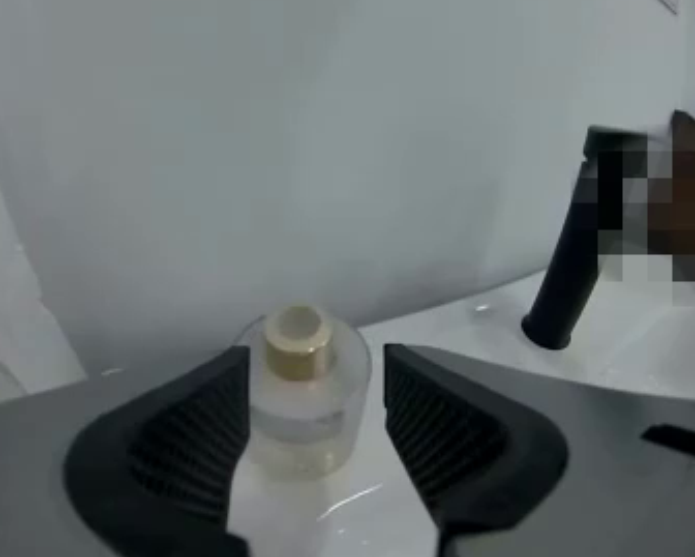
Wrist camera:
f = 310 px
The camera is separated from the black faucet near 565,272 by 22.0 centimeters.
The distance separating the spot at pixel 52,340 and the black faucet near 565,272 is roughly 37.2 centimeters.
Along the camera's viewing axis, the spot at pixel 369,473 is 19.0 centimeters out.
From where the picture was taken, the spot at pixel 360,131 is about 19.3 centimeters away.
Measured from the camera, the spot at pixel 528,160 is 26.8 centimeters away.
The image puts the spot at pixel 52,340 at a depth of 16.8 centimeters.
